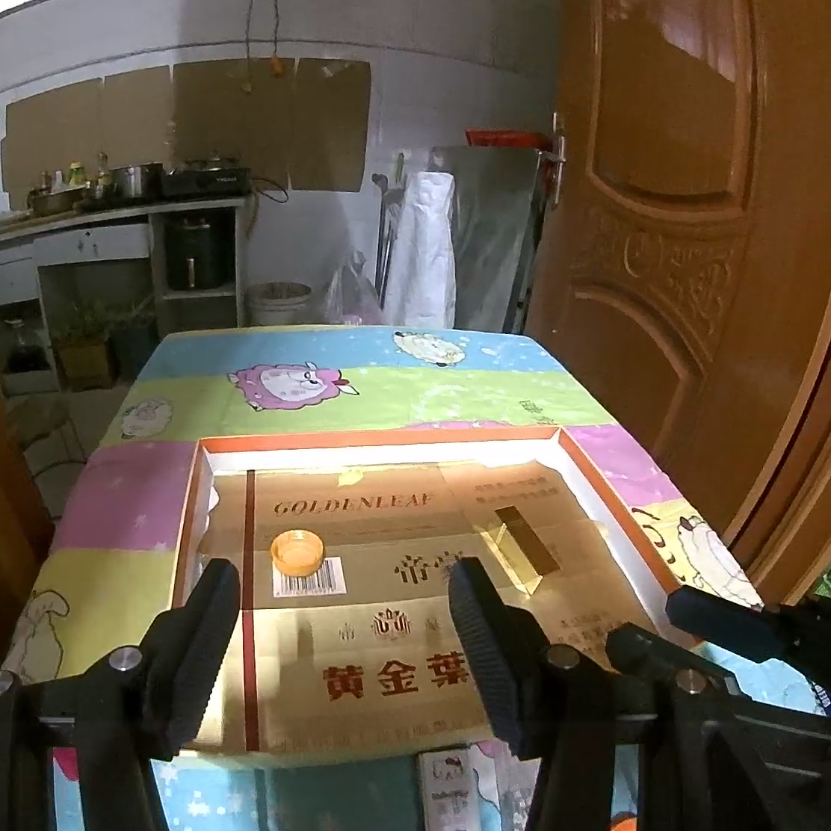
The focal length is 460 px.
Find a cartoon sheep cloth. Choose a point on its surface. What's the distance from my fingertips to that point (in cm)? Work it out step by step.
Where the fingertips would meet: pixel (346, 567), depth ≈ 13.1 cm
Cartoon sheep cloth: pixel (294, 382), depth ≈ 47.9 cm
Ahead = object depth - fingertip depth = 47.9 - 13.1 = 34.8 cm
Right of the fingertips ≈ -5.6 cm
Down from the fingertips ≈ -10.4 cm
Distance = √(ahead² + right² + down²) = √(34.8² + (-5.6)² + (-10.4)²) = 36.7 cm
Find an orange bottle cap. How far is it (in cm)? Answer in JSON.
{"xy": [297, 552], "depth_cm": 26.4}
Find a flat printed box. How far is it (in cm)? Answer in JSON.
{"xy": [449, 815], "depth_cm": 14.8}
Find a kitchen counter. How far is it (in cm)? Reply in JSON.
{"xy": [105, 218], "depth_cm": 131.4}
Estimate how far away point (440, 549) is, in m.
0.285
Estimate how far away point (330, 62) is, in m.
1.494
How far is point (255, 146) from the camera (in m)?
1.684
